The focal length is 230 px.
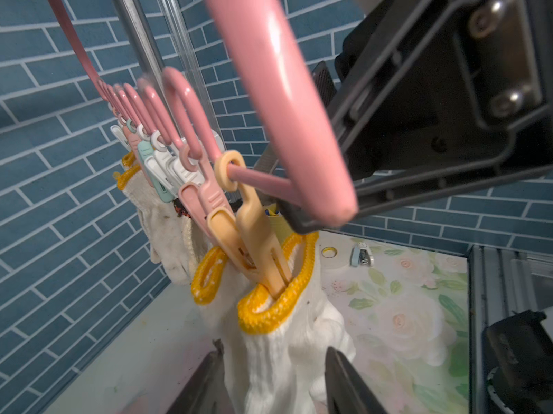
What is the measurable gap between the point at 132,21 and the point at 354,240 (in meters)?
0.606

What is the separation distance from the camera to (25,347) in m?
0.441

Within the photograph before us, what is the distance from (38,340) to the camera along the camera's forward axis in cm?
45.9

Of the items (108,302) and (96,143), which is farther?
(108,302)

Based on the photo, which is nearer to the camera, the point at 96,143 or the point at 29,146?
the point at 29,146

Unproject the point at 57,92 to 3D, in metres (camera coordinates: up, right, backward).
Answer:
(0.210, -0.432, -0.468)

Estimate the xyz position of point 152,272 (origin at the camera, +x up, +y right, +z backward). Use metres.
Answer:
(-0.180, -0.360, -0.663)

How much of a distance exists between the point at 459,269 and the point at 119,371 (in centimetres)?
78.0

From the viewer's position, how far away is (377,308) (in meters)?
0.479

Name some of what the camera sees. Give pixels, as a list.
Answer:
- white glove [272,341]
- peach clip [258,233]

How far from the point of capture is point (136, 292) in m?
0.626

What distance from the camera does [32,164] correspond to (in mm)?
442

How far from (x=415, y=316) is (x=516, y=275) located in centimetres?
23.3

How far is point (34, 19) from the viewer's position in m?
0.437

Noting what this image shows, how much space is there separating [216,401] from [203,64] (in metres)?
0.778

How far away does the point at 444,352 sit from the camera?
394 mm

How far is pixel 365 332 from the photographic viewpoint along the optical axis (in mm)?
444
